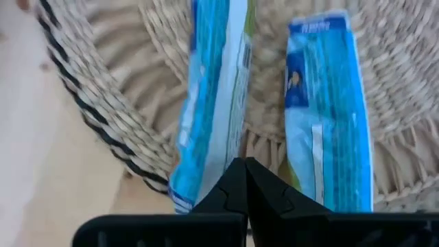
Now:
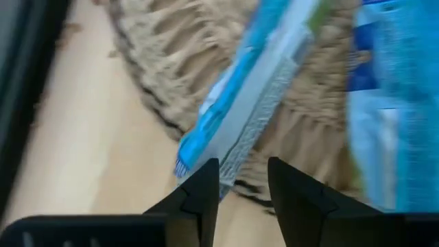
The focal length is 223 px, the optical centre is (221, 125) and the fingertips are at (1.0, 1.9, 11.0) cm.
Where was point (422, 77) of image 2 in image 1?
[337, 99]
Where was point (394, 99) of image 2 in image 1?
[320, 116]
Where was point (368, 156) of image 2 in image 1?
[303, 166]
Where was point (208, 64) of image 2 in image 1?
[154, 82]
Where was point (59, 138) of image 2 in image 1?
out of view
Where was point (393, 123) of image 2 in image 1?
[320, 137]
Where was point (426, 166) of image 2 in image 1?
[345, 174]
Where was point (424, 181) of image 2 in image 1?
[344, 187]
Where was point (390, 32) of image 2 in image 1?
[314, 59]
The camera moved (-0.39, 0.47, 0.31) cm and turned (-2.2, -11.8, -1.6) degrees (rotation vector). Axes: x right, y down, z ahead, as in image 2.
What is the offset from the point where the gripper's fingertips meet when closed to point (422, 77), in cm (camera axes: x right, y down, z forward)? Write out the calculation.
Match in image 1: (337, 99)
Lens distortion: small, but the point shifts too little to triangulate reliably
Depth by eye ≈ 9.1 cm
Right of the camera = (x - centre x) × depth / focal length = (422 - 221) × 9.1 / 223 = 8.2 cm
Down from the camera = (y - centre y) × depth / focal length = (77 - 125) × 9.1 / 223 = -2.0 cm
Offset = (right, down, depth) - fingertips = (8.2, -2.0, 9.1) - (1.0, 1.9, 11.0) = (7.2, -3.9, -1.9) cm
Between the fingers? no
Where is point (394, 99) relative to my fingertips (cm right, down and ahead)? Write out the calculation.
Match in image 1: (320, 116)
Lens distortion: small, but the point shifts too little to triangulate reliably
Depth by eye ≈ 9.6 cm
Right of the camera = (x - centre x) × depth / focal length = (394 - 221) × 9.6 / 223 = 7.4 cm
Down from the camera = (y - centre y) × depth / focal length = (99 - 125) × 9.6 / 223 = -1.1 cm
Offset = (right, down, depth) - fingertips = (7.4, -1.1, 9.6) - (1.0, 1.9, 11.0) = (6.4, -3.0, -1.4) cm
Between the fingers? no
